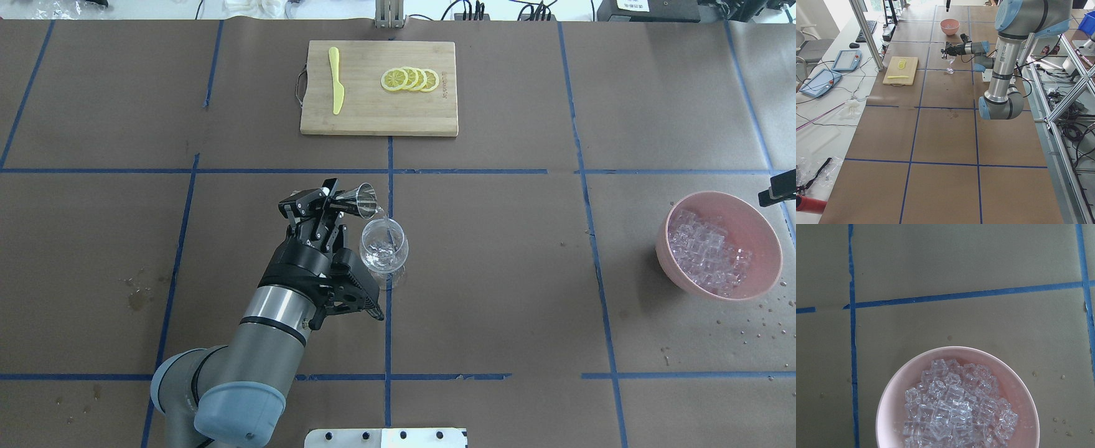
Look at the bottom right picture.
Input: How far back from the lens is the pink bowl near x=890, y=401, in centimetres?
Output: around 29.7 cm
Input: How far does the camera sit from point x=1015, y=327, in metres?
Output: around 0.365 m
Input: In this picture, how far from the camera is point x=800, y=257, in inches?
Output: around 16.2 in
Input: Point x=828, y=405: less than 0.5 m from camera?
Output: yes
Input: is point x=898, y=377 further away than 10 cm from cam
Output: yes
